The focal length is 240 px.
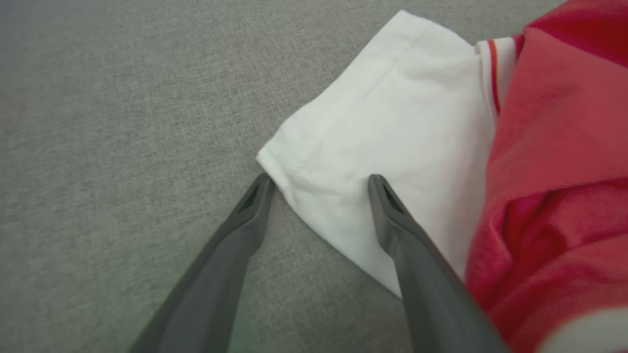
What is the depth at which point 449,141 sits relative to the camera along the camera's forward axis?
111 millimetres

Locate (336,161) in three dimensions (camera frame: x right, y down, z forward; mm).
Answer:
(10, -3, 103)

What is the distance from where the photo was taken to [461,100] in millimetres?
118

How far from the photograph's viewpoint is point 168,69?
115mm

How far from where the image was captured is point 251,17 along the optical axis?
0.446ft

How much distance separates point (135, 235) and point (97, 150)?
0.136ft

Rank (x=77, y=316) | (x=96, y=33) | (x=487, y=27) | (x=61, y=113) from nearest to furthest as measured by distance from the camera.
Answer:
1. (x=77, y=316)
2. (x=61, y=113)
3. (x=96, y=33)
4. (x=487, y=27)

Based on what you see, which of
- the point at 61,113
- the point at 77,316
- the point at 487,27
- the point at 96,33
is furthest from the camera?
the point at 487,27

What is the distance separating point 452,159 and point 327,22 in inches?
4.00

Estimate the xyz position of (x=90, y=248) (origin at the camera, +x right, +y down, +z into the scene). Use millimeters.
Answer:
(-79, 28, 82)

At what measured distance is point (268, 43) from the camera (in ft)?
0.415

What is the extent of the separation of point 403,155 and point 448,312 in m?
0.067

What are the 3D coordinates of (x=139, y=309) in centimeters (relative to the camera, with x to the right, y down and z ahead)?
(-5.7, 4.6, 7.6)

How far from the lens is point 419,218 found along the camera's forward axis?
3.92 inches

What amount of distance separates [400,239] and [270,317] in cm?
5.0

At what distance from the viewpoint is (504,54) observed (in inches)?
4.84

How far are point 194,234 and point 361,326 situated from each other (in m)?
0.067

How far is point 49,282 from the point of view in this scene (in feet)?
0.251

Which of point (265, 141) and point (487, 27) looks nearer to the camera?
point (265, 141)

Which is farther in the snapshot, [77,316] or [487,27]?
[487,27]

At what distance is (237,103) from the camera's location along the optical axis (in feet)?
0.359

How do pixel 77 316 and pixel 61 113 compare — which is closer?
pixel 77 316

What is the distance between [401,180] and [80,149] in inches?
5.34
